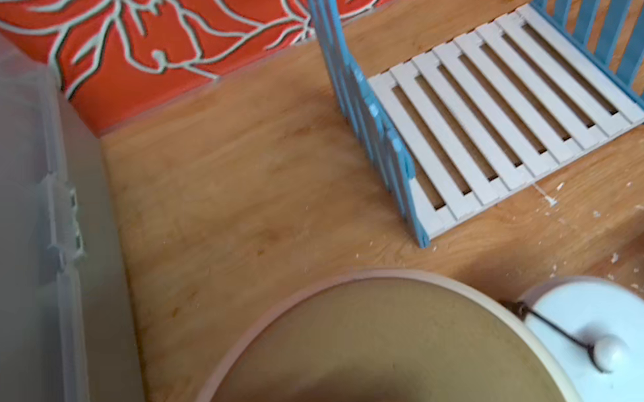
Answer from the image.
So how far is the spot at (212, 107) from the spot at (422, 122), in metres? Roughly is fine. Approx. 0.27 m
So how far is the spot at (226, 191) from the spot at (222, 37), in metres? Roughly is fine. Approx. 0.21 m
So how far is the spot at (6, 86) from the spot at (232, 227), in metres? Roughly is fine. Approx. 0.23 m
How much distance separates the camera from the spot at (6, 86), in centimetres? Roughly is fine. Approx. 43 cm
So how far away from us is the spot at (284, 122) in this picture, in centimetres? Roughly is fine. Approx. 55 cm
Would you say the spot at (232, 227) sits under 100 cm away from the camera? Yep
